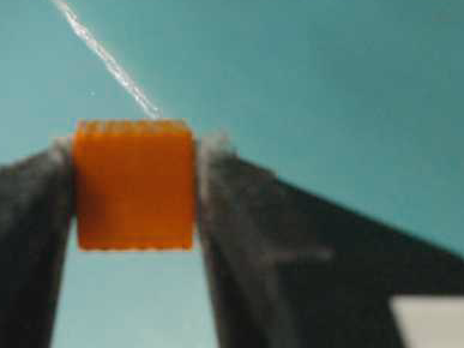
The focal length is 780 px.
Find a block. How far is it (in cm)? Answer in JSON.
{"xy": [133, 184], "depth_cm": 15.1}
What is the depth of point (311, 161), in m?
0.361
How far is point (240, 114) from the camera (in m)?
0.362
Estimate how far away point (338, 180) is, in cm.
36.0
